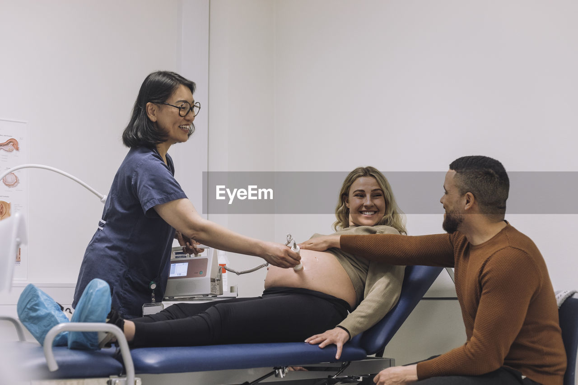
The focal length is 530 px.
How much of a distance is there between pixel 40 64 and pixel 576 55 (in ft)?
9.00

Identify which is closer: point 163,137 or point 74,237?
point 163,137

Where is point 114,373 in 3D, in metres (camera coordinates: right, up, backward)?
(-0.46, -0.48, -1.38)

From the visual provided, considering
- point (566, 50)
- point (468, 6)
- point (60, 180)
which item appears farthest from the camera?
point (60, 180)

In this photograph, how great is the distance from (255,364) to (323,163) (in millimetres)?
1827

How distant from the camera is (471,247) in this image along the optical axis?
1692 mm

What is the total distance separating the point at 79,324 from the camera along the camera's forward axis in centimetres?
129

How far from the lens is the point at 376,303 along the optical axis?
190 cm

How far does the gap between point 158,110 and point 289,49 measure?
74.0 inches

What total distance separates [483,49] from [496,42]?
65mm

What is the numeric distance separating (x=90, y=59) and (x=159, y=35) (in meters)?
0.51

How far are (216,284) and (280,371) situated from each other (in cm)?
82

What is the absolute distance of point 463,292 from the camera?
1.66 meters

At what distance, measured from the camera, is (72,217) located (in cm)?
305

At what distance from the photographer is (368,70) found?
2.99 m

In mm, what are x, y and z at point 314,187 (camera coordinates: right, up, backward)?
(163, 31, -3303)

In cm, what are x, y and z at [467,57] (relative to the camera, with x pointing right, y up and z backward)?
(84, 64, -247)

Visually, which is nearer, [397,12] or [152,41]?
[397,12]

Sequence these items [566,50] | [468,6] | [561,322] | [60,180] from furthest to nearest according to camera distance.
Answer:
[60,180] > [468,6] > [566,50] > [561,322]

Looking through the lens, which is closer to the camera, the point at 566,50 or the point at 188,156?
the point at 566,50

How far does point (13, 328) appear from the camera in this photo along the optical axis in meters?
2.78

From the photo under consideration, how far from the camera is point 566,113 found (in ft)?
6.77

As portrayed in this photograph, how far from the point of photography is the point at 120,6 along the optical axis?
11.0 feet
